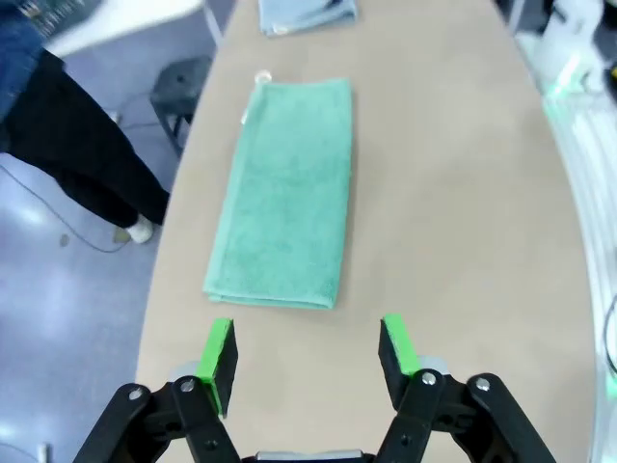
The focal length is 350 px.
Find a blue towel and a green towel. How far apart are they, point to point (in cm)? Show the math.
Blue towel: pixel (307, 14), depth ≈ 59.6 cm
Green towel: pixel (284, 193), depth ≈ 46.7 cm
Offset in the image plane ≈ 38.3 cm
Depth offset = 59.6 - 46.7 = 12.9 cm
Distance = √(offset in the image plane² + depth offset²) = √(38.3² + 12.9²) = 40.4 cm
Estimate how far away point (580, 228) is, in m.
0.386
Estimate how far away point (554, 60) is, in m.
0.598
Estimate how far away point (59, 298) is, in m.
1.474
